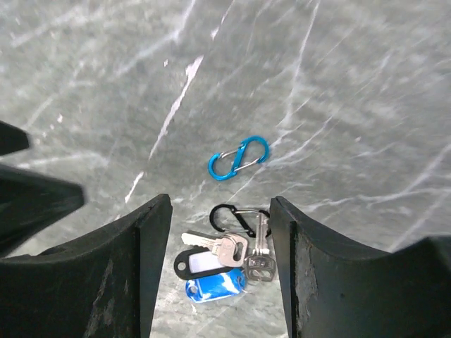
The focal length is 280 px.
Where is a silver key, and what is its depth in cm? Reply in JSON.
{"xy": [229, 246], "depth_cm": 21.5}
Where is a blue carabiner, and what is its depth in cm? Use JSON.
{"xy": [240, 151], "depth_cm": 22.2}
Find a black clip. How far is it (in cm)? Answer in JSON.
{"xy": [235, 211], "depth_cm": 21.6}
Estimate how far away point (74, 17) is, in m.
0.272
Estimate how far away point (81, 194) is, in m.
0.147
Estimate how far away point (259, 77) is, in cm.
23.2
